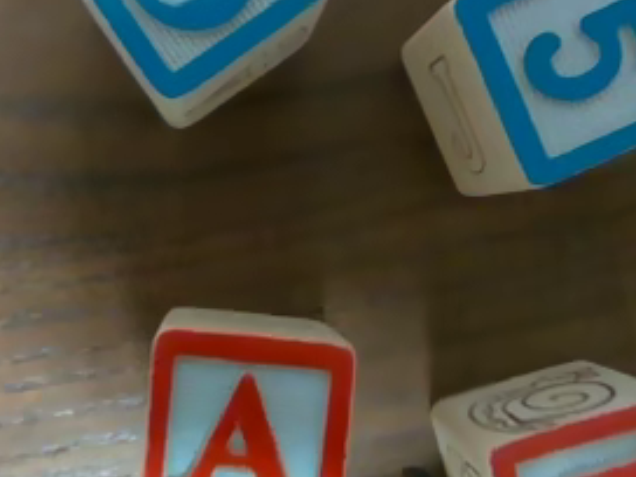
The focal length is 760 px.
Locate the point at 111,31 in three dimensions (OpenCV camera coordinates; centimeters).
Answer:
(-3.0, -3.0, 10.8)

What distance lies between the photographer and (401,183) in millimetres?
144

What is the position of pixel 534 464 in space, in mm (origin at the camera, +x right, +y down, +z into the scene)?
(31, 33, 115)

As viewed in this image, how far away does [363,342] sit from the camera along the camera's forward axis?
0.143 m

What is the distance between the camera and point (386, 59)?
144 millimetres

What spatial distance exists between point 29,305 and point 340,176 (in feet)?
0.205

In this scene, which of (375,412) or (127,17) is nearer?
(127,17)

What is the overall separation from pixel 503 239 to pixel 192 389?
0.068 meters

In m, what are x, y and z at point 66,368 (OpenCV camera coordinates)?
(-0.047, 0.024, 0.136)

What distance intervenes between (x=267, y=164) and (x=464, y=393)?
0.182ft

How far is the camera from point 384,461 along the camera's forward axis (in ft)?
0.471

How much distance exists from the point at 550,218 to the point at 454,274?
0.066 ft

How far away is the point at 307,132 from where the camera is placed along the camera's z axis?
0.466ft

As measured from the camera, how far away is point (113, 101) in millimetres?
137

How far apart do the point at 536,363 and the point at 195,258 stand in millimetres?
66

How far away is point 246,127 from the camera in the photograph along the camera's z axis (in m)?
0.140

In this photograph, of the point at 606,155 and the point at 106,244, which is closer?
the point at 606,155

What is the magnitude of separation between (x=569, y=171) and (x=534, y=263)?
3.6 centimetres

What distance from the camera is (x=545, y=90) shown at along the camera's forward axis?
114 mm

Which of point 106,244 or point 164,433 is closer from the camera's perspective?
point 164,433

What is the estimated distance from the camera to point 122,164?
137 mm
